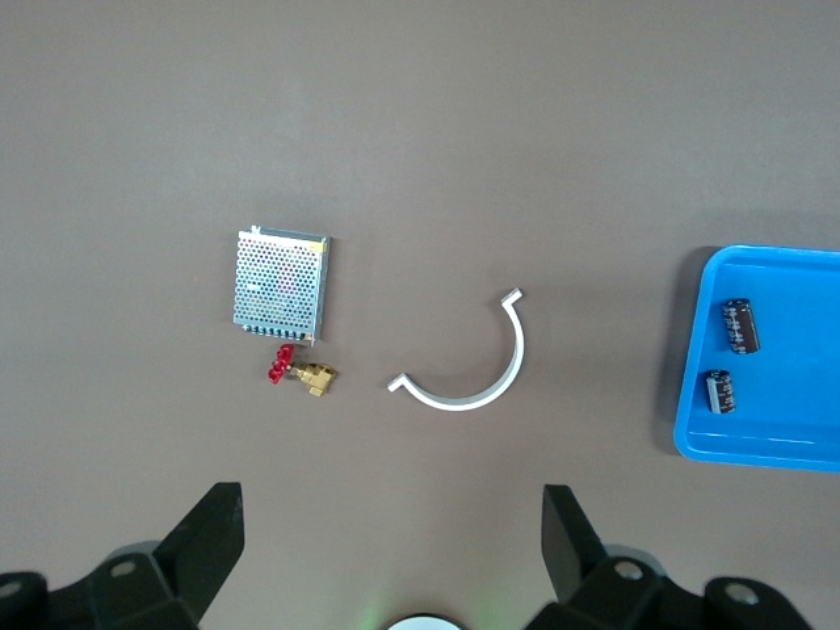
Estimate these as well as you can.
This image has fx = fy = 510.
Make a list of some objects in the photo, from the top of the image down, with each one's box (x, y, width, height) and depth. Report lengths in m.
- metal power supply: [234, 226, 97, 119], 0.593 m
- blue plastic tray: [675, 245, 165, 226], 0.633 m
- white curved handle: [387, 287, 138, 124], 0.631 m
- black cylindrical capacitor: [722, 298, 38, 56], 0.585 m
- brass valve: [289, 364, 48, 32], 0.629 m
- black cylindrical capacitor: [706, 370, 29, 43], 0.601 m

